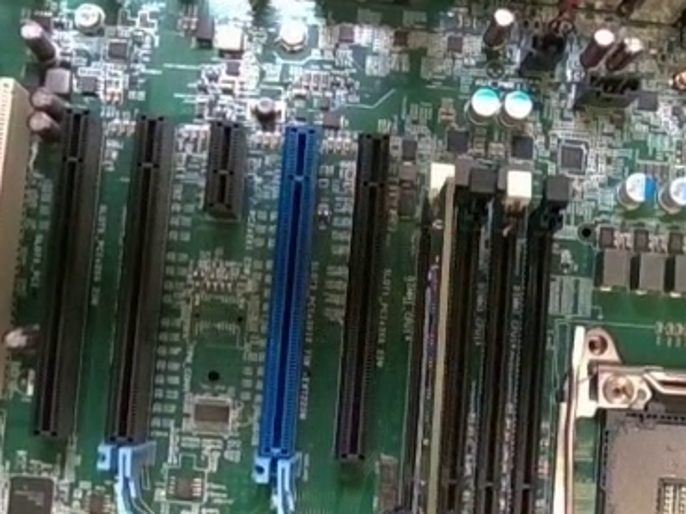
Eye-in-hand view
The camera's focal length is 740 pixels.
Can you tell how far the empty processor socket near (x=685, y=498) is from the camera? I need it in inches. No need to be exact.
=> I'd estimate 8 inches.
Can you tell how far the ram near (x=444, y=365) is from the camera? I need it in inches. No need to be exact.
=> I'd estimate 8 inches.
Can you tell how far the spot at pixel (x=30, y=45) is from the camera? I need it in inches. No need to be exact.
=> I'd estimate 8 inches.
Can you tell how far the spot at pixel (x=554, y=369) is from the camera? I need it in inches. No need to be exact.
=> I'd estimate 8 inches.
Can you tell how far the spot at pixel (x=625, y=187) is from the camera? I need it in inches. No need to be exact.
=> I'd estimate 8 inches.
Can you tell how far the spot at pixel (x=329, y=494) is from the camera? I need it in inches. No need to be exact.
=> I'd estimate 8 inches.
